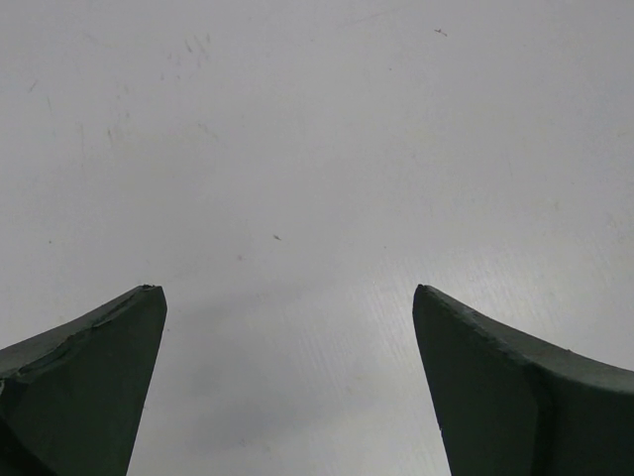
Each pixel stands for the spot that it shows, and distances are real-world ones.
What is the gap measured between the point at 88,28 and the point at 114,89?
79 mm

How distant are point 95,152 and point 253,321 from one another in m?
0.222

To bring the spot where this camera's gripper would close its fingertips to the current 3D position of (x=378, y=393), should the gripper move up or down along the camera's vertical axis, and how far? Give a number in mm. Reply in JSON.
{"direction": "down", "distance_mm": 100}

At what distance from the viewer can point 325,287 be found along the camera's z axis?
1.154ft

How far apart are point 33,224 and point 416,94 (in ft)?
1.213

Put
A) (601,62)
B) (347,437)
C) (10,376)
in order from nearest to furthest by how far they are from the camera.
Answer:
(10,376)
(347,437)
(601,62)

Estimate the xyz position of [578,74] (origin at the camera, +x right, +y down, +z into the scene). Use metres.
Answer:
(0.212, -0.132, 0.361)

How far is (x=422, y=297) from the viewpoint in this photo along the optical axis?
0.141 m

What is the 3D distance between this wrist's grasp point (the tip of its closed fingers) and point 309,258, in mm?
209

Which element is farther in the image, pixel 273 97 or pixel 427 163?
pixel 273 97

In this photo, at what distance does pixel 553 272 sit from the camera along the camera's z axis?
0.336m

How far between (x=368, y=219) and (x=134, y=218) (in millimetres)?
208

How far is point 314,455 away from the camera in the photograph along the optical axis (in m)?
0.330

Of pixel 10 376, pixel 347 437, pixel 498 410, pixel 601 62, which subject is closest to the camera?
pixel 10 376

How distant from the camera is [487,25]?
0.376 metres

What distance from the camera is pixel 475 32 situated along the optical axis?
1.236ft

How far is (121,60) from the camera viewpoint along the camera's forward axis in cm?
41.0

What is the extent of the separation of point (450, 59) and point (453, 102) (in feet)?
0.129

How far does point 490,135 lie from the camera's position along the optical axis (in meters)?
0.359

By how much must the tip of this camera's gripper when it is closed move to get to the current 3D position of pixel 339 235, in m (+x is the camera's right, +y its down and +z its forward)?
(0.029, -0.022, 0.209)

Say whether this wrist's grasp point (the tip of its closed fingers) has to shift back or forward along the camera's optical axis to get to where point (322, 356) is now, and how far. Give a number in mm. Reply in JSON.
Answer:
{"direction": "forward", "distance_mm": 194}

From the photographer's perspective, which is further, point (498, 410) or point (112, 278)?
point (112, 278)

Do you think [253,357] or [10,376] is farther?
[253,357]

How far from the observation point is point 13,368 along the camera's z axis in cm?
7.3

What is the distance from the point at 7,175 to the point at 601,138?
1.739 feet

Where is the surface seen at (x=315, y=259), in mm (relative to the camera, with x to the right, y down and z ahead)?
(-2, 18, 357)

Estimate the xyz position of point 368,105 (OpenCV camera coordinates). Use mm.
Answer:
(43, -114, 375)
